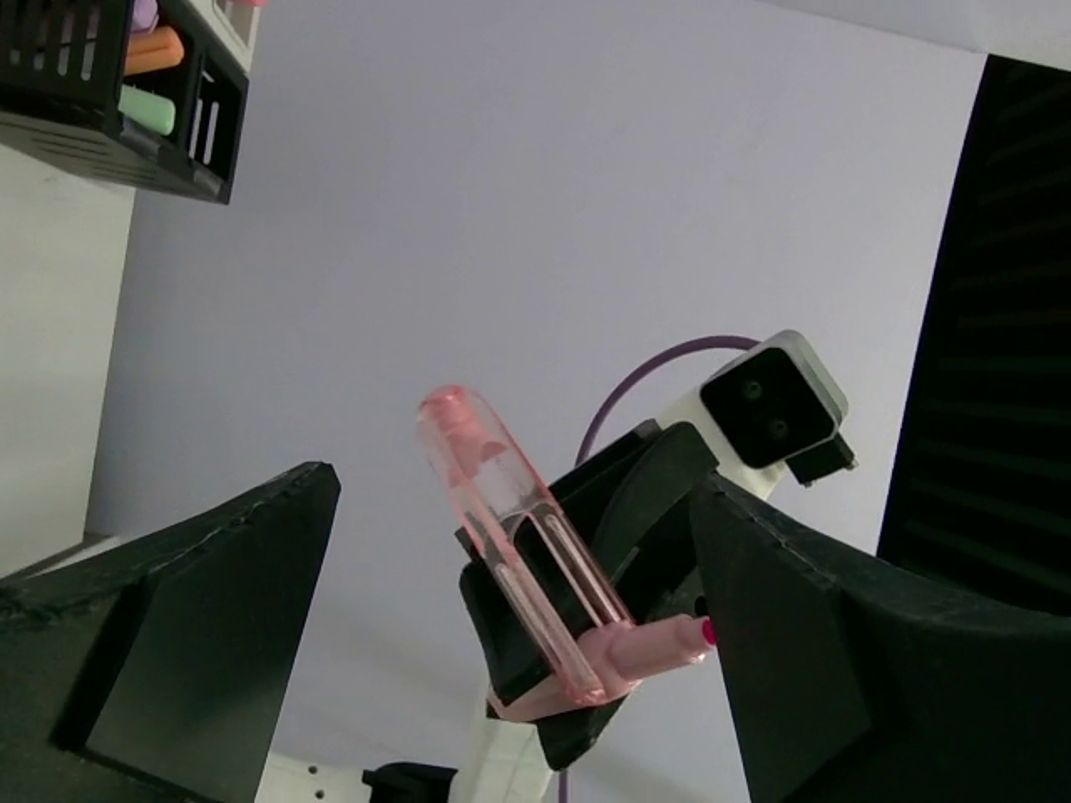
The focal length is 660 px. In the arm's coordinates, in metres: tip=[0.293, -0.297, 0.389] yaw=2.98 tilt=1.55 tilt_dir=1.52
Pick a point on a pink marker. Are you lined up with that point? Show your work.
Pink marker: at (496, 489)
Going straight down, the gripper lands at: (483, 477)
Error right in the picture: about -0.006 m
Error up in the picture: about -0.002 m
Picture right, in the arm's axes = (cos(yaw), sin(yaw)) = (cos(2.98), sin(2.98)) = (-0.987, 0.161)
Picture up, in the arm's axes = (-sin(yaw), cos(yaw)) = (-0.161, -0.987)
Move = error right * picture right + error up * picture up = -0.006 * (-0.987, 0.161) + (-0.002) * (-0.161, -0.987) = (0.006, 0.001) m
Target = tip + move = (0.293, -0.297) + (0.006, 0.001) = (0.299, -0.296) m
Length of the move = sqrt(0.006^2 + 0.001^2) = 0.006 m
Lined up (within 0.02 m)? 0.006 < 0.02, so yes
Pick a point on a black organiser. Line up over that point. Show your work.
Black organiser: at (61, 76)
Going straight down, the gripper lands at: (483, 477)
Error right in the picture: about -0.058 m
Error up in the picture: about -0.300 m (measured parallel to the ground, though from here the point appears above the landing spot)
Picture right, in the arm's axes = (cos(yaw), sin(yaw)) = (cos(2.98), sin(2.98)) = (-0.987, 0.161)
Picture up, in the arm's axes = (-sin(yaw), cos(yaw)) = (-0.161, -0.987)
Move = error right * picture right + error up * picture up = -0.058 * (-0.987, 0.161) + (-0.300) * (-0.161, -0.987) = (0.106, 0.287) m
Target = tip + move = (0.293, -0.297) + (0.106, 0.287) = (0.399, -0.010) m
Length of the move = sqrt(0.106^2 + 0.287^2) = 0.306 m
Lined up before the move (within 0.02 m)? 0.306 >= 0.02, so no
